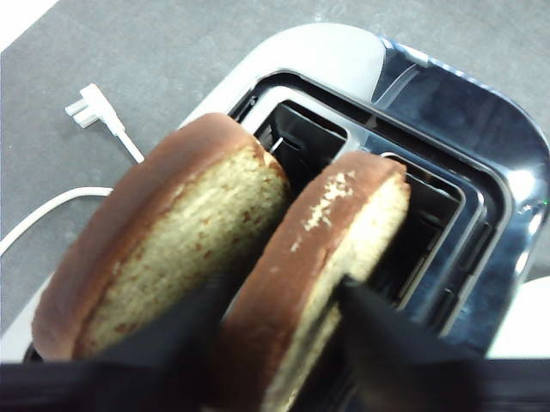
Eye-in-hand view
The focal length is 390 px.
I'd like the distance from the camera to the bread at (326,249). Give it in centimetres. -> about 10.9 centimetres
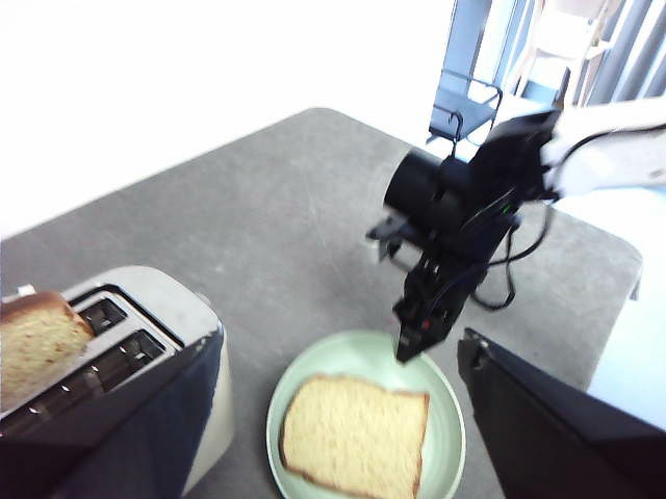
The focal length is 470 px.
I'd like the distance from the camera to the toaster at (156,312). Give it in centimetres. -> about 42.1 centimetres
